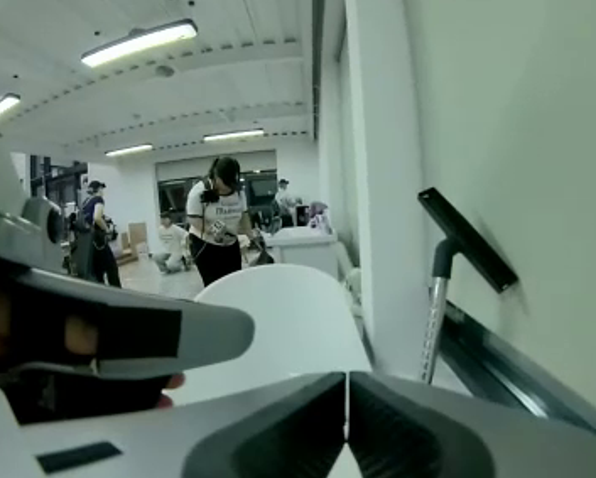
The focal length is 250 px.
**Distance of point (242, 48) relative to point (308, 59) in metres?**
0.78 m

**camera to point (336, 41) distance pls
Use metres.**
2.11 m

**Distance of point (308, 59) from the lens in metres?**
2.62 m

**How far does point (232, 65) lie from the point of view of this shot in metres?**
2.67 m

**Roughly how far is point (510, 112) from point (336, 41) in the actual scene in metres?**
2.48 m

